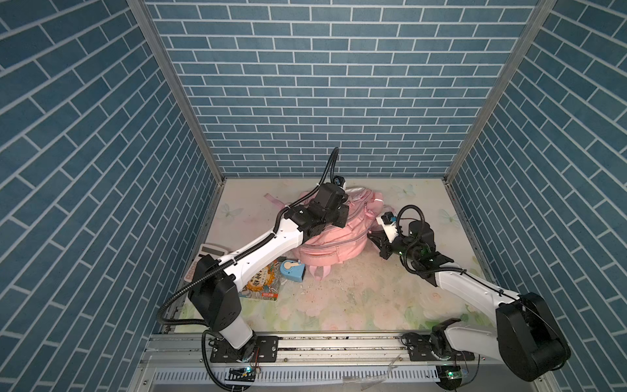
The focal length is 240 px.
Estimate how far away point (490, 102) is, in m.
0.939
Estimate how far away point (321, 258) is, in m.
0.777
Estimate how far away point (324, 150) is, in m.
1.136
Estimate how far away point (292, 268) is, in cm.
85.5
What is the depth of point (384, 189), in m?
1.199
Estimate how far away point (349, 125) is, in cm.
104.3
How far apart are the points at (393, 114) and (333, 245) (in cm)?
60.8
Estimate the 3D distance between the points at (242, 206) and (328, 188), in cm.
66.2
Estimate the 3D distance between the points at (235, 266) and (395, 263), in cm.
67.4
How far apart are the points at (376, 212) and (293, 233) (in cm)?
46.7
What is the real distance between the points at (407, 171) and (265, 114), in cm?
75.2
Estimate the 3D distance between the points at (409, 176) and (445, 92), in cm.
46.1
